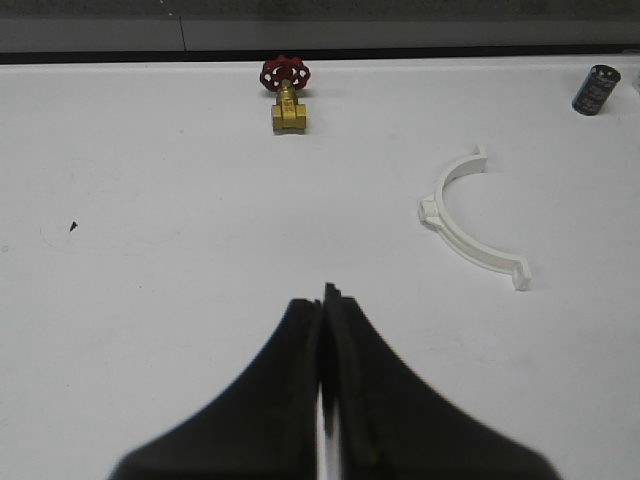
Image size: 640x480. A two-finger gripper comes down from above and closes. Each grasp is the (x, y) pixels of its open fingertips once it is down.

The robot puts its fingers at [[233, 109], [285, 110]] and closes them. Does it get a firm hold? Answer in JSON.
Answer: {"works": false, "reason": "finger_hits_object"}

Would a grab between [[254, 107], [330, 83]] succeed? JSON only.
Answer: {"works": true}

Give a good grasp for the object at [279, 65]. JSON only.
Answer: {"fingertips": [[266, 99], [307, 100]]}

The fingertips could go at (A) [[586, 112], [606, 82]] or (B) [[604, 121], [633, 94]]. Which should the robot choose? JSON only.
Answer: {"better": "A", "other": "slips"}

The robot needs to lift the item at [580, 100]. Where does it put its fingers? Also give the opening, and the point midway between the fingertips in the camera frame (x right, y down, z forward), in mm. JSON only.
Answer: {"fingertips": [[569, 85], [616, 105]], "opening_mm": 51, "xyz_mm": [292, -131, 531]}

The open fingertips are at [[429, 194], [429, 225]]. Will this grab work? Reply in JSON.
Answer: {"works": false, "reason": "too_narrow"}

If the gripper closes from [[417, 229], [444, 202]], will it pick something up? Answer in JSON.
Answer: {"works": false, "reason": "finger_hits_object"}

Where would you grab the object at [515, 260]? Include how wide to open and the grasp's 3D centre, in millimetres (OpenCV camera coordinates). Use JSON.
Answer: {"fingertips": [[408, 216], [454, 215]], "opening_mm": 42, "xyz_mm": [98, -2, 433]}

